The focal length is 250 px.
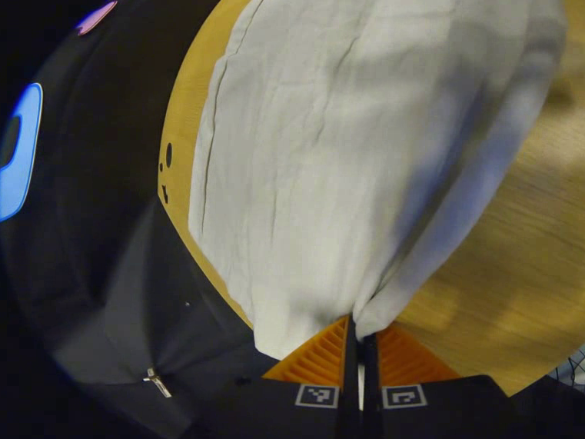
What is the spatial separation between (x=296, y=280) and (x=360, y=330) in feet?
0.221

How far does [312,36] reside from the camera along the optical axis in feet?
0.452

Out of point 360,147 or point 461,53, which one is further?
point 360,147

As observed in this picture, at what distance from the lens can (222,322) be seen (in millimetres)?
601

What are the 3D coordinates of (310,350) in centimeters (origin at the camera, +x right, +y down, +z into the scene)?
(0.4, 7.3, 10.5)

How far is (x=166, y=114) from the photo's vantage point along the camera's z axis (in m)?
0.532

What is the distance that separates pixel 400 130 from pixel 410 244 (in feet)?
0.217

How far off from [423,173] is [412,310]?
0.086 m

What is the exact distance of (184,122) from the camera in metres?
0.396

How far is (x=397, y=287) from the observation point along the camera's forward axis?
11.6cm

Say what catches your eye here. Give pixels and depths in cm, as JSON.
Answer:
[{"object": "desk", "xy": [563, 238], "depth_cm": 5.3}]

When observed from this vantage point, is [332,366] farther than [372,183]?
No

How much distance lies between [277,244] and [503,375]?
189mm

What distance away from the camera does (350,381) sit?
0.075 meters

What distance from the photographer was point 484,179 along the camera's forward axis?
0.245ft

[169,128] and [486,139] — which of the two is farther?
[169,128]

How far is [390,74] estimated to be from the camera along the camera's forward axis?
0.102 metres

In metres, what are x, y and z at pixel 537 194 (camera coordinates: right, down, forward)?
(0.097, -0.011, 0.062)
